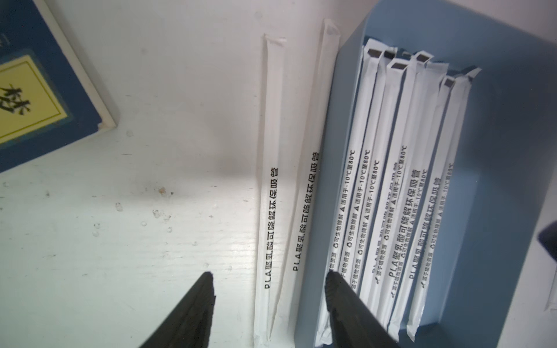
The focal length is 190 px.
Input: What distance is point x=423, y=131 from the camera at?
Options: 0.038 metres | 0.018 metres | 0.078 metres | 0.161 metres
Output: 0.161 metres
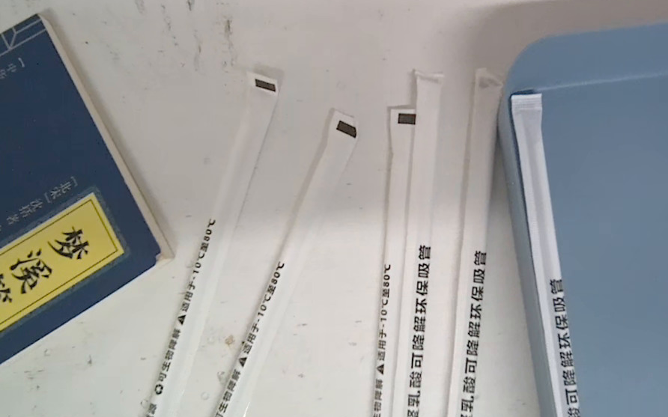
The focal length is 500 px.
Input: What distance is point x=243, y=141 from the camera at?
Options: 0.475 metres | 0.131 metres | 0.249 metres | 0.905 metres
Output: 0.249 metres
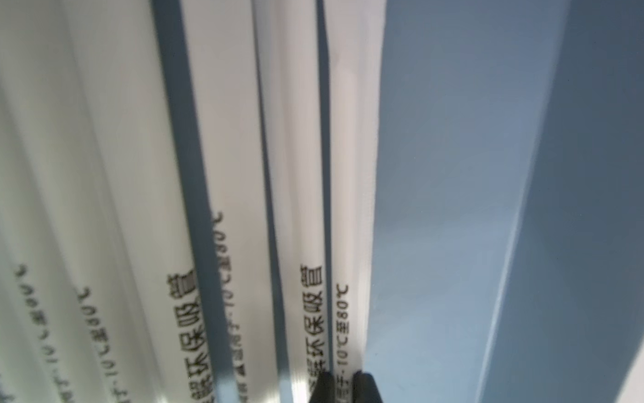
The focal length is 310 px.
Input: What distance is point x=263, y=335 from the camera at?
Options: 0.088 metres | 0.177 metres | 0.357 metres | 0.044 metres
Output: 0.088 metres
